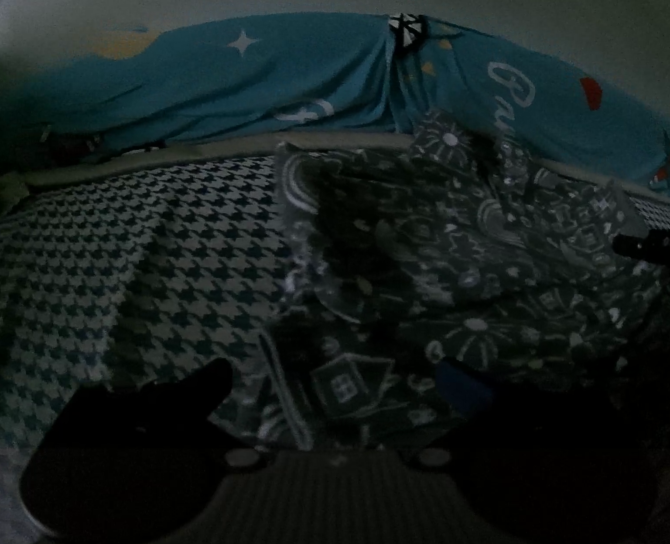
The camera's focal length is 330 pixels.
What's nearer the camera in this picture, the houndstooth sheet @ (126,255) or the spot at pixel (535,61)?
houndstooth sheet @ (126,255)

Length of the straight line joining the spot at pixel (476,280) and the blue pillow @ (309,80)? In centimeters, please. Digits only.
31.3

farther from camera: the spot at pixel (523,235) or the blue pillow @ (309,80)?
blue pillow @ (309,80)

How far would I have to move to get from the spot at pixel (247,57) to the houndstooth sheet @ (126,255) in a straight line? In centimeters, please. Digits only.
28.3

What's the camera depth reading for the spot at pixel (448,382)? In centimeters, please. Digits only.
12.3

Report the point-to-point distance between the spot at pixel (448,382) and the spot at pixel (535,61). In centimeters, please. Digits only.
48.5

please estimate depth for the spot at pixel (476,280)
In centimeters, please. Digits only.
21.1

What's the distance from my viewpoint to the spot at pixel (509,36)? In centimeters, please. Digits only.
34.1

